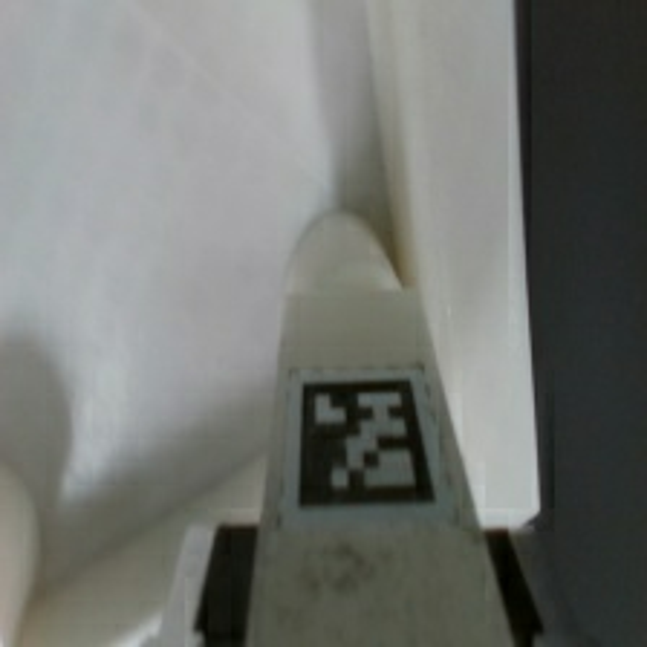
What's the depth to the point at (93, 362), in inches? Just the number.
5.2

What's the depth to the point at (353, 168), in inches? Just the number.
5.1

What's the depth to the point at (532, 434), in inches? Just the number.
5.0

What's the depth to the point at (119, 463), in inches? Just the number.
5.5

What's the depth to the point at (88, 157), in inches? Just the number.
4.7

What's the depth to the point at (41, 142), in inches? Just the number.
4.6

